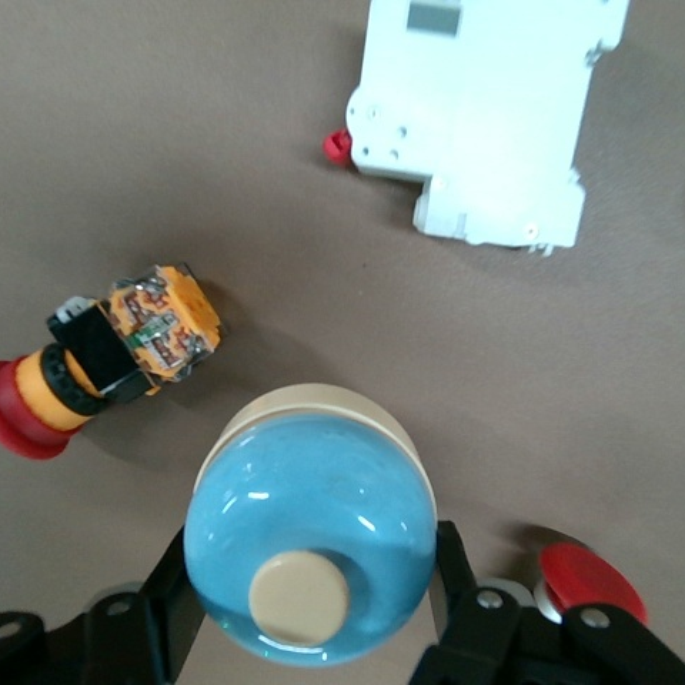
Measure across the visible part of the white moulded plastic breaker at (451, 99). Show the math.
Physical size ≈ 6.1 cm
Edges: (359, 79), (579, 129)
Size in pixels = sqrt((579 - 359)^2 + (129 - 79)^2) = 226 px
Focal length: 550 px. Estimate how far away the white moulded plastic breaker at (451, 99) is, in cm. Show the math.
Distance = focal length * physical size / size in pixels = 550 * 6.1 / 226 = 14.8 cm
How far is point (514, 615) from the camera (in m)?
0.108
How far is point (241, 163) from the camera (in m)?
0.187
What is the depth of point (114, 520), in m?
0.222
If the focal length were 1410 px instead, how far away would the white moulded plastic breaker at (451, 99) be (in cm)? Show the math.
Distance = focal length * physical size / size in pixels = 1410 * 6.1 / 226 = 38.1 cm
